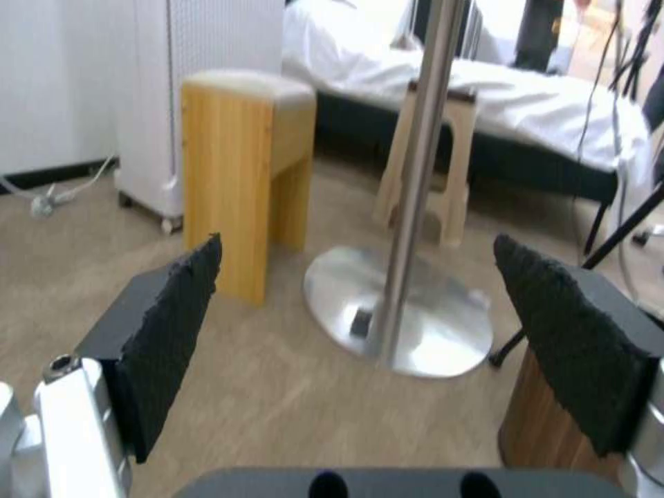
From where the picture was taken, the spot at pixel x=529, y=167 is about 1.64 metres away.
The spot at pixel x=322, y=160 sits 2.26 metres from the camera.
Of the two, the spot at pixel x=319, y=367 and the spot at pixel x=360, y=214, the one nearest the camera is the spot at pixel x=319, y=367.
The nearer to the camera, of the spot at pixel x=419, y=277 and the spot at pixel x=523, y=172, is the spot at pixel x=419, y=277.
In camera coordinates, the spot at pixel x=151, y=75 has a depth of 1.01 metres.
